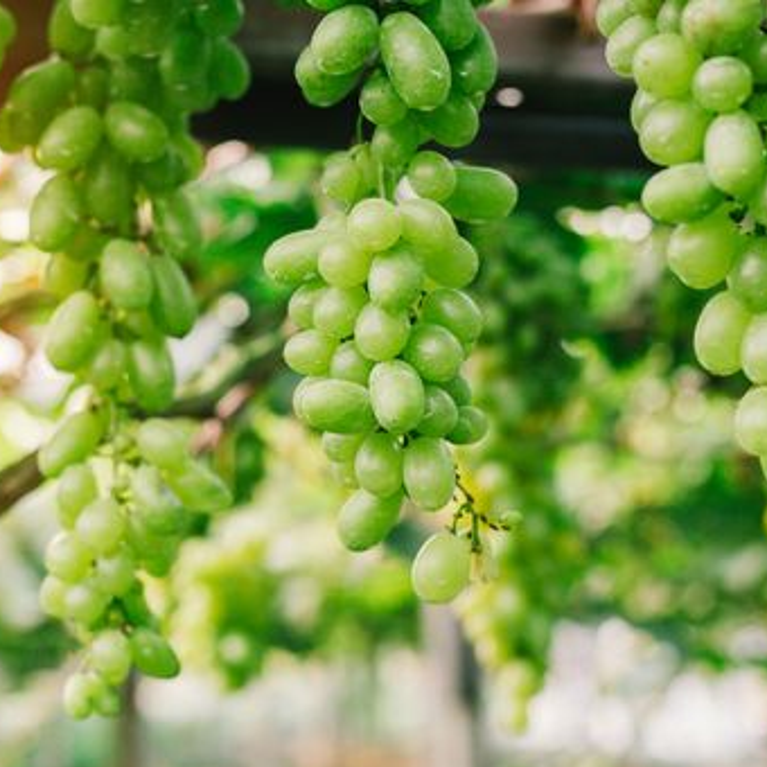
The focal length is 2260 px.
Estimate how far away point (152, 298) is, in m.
0.692
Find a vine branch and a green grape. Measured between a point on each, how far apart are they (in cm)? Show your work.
Vine branch: at (21, 483), depth ≈ 78.6 cm
Green grape: at (413, 62), depth ≈ 58.3 cm
Difference in the image plane ≈ 17.5 cm
Depth difference = 78.6 - 58.3 = 20.3 cm
Distance = sqrt(difference in the image plane^2 + depth difference^2) = sqrt(17.5^2 + 20.3^2) = 26.8 cm
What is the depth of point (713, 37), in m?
0.562
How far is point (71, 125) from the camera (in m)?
0.685
